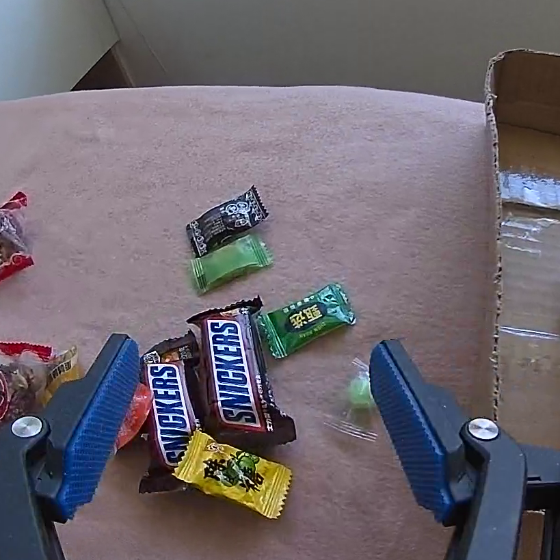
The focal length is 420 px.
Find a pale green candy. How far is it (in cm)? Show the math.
Pixel: (231, 264)
Edges: (193, 277), (265, 247)
Span in pixels = sqrt((265 - 193)^2 + (277 - 247)^2) = 78 px
Physical span ≈ 4.6 cm
Depth = focal length * physical span / span in pixels = 420 * 4.6 / 78 = 24.8 cm
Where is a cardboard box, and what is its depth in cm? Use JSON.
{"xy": [494, 186], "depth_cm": 16.5}
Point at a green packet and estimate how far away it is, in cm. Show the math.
Pixel: (303, 327)
Edges: (297, 301), (315, 339)
Span in pixels = sqrt((315 - 297)^2 + (339 - 301)^2) = 42 px
Physical span ≈ 2.2 cm
Depth = focal length * physical span / span in pixels = 420 * 2.2 / 42 = 22.0 cm
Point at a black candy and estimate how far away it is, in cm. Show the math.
Pixel: (228, 221)
Edges: (190, 243), (263, 203)
Span in pixels = sqrt((263 - 190)^2 + (243 - 203)^2) = 83 px
Physical span ≈ 5.1 cm
Depth = focal length * physical span / span in pixels = 420 * 5.1 / 83 = 25.8 cm
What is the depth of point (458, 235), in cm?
22.2
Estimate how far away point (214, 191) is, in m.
0.28
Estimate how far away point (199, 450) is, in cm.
15.6
